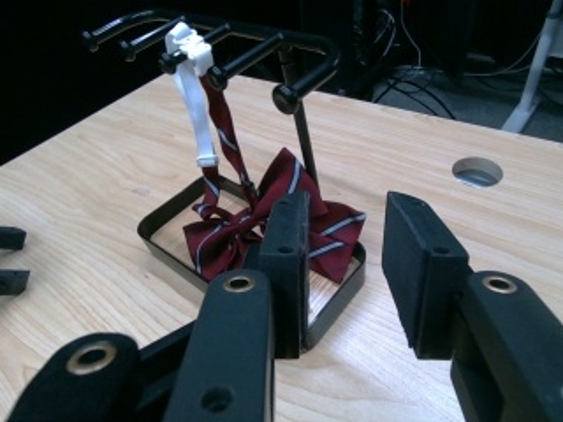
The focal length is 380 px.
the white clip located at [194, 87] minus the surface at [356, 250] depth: -6.2 cm.
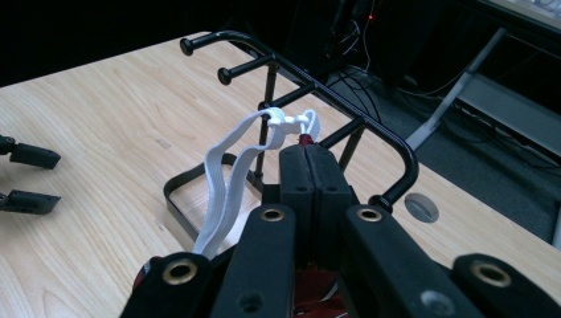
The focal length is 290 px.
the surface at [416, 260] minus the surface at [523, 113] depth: -127.7 cm.
